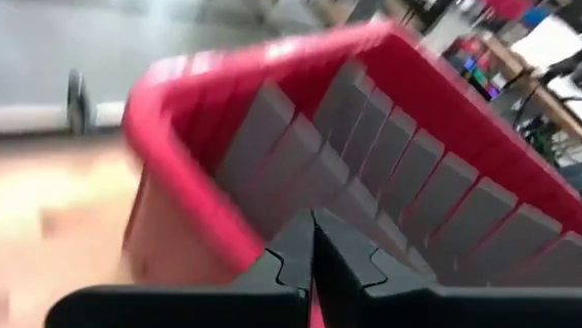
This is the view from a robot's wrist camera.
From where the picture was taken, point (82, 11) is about 1556 millimetres away.
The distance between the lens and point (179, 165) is 164 millimetres.
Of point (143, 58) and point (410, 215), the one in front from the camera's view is point (410, 215).
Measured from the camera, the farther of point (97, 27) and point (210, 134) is point (97, 27).
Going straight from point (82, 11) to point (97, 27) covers 113 millimetres.
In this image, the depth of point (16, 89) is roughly 1174 millimetres.
